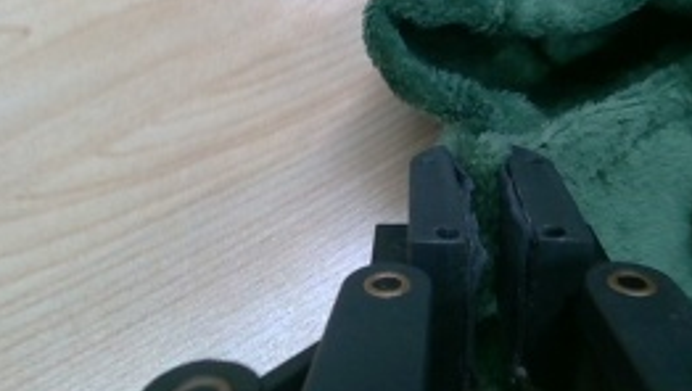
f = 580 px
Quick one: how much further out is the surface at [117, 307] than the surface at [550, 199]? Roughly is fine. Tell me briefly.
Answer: The surface at [117, 307] is 7 centimetres farther back.
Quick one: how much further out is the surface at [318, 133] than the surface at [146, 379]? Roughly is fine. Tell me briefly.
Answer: The surface at [318, 133] is 3 centimetres farther back.
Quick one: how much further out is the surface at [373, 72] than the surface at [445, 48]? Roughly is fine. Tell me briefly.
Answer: The surface at [373, 72] is 5 centimetres farther back.
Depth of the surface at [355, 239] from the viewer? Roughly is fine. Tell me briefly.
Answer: Estimated at 16 centimetres.
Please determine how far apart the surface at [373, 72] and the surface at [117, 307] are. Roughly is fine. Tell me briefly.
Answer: Approximately 10 centimetres.
